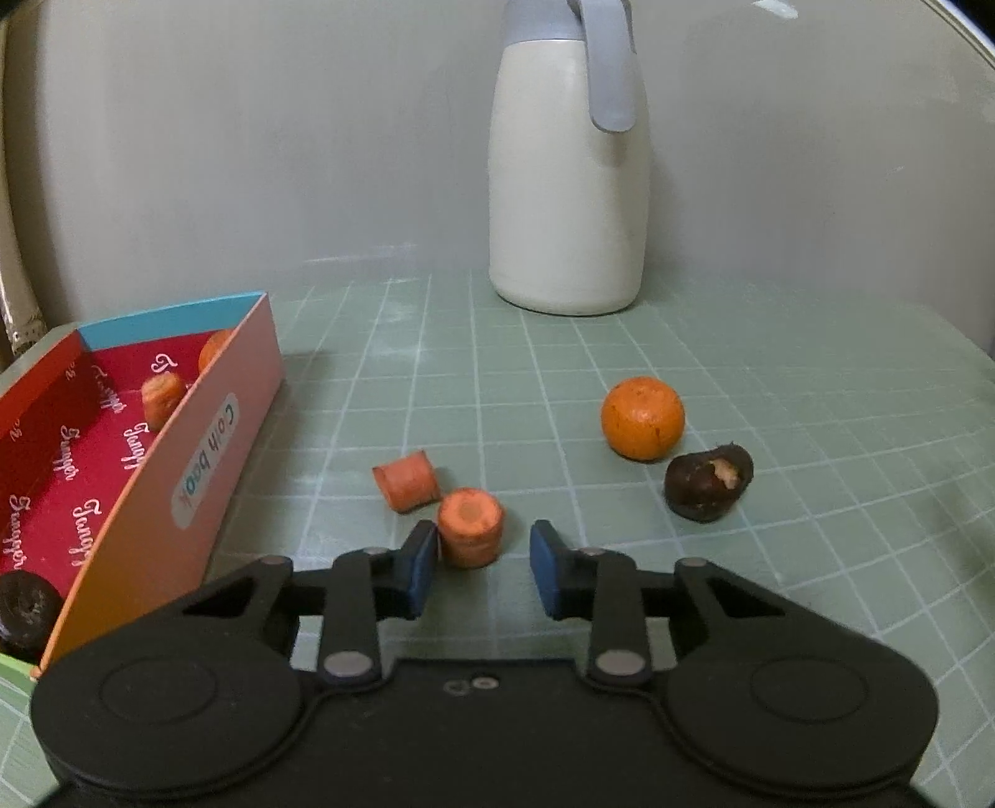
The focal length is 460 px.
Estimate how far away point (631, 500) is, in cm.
18.6
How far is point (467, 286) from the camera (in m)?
0.400
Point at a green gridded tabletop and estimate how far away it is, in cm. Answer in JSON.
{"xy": [778, 560], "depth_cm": 15.4}
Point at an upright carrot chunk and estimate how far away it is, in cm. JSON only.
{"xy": [470, 527], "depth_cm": 14.9}
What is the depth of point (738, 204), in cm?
42.3
